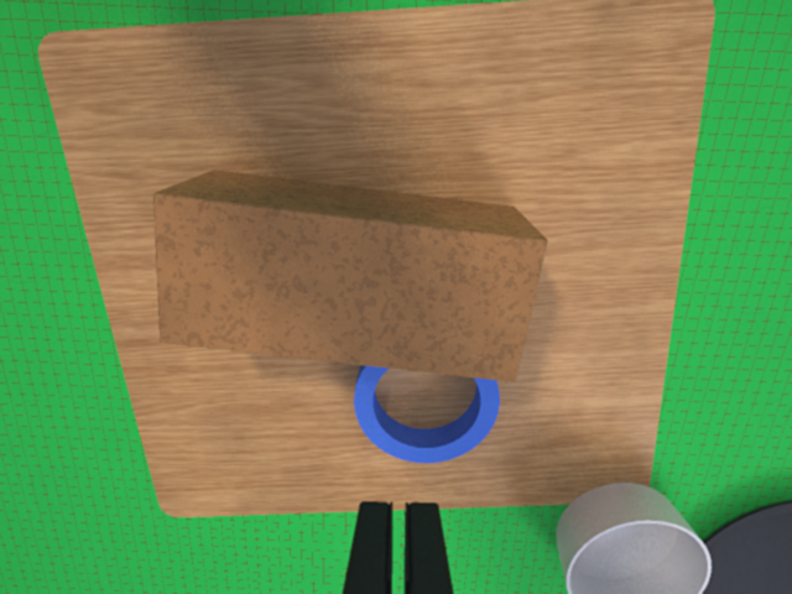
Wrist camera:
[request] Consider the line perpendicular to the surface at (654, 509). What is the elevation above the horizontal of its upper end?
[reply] Around 5 degrees.
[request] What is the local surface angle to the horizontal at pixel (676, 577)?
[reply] Around 85 degrees.
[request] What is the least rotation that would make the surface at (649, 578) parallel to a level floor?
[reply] Around 84 degrees.
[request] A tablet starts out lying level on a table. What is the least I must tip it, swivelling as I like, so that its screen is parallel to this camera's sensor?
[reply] Around 21 degrees.
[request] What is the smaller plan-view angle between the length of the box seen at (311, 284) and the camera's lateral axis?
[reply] Around 7 degrees.
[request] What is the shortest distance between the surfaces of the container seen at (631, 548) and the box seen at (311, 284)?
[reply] Around 17.0 centimeters.
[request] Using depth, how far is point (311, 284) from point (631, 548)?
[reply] Around 36.4 centimeters.
